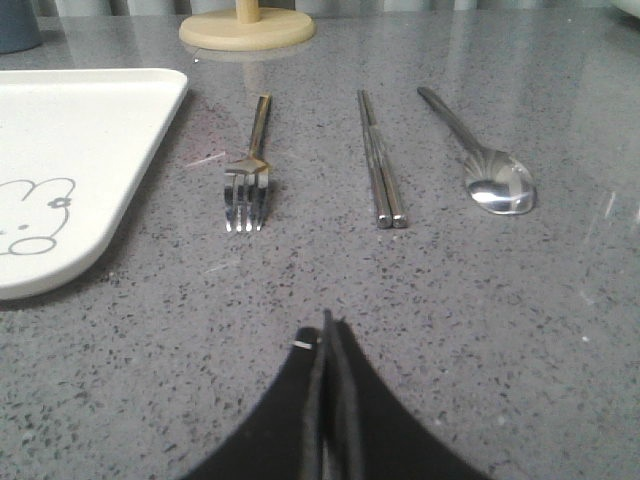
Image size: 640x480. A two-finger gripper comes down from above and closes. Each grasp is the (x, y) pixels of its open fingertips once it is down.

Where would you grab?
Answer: [[186, 192], [309, 187]]

